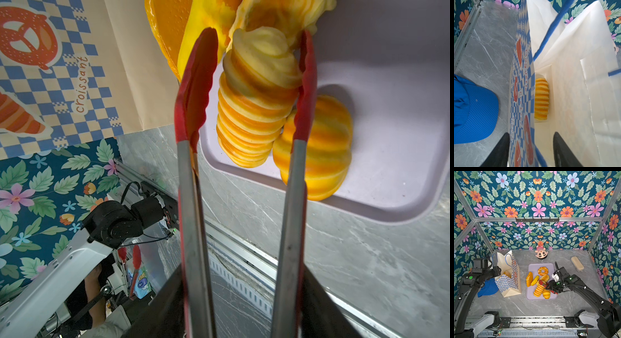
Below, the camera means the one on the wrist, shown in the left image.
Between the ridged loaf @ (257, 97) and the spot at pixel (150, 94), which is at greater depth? The spot at pixel (150, 94) sits farther back.
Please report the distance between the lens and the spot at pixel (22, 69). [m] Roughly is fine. Approximately 0.21 meters.
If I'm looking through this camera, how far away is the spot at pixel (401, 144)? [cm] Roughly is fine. That's 14 centimeters.
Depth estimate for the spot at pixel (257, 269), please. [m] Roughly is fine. Somewhere near 0.32 meters.
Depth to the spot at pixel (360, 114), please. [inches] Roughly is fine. 6 inches from the camera.
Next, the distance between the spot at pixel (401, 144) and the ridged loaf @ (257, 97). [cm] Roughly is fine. I'd say 12 centimeters.
